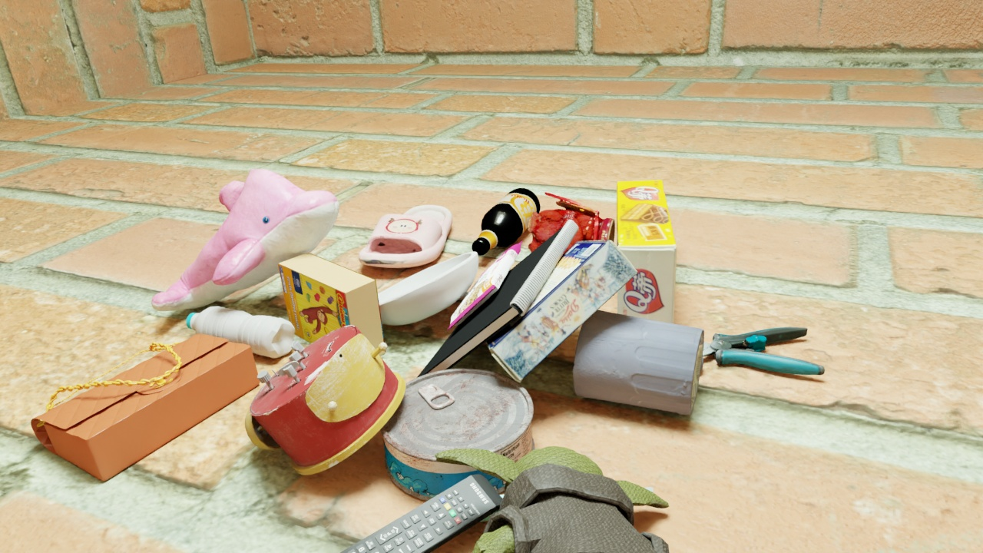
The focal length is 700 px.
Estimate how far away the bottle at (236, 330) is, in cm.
79.1
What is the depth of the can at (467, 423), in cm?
60.0
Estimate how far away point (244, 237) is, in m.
0.78
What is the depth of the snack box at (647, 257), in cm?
84.6
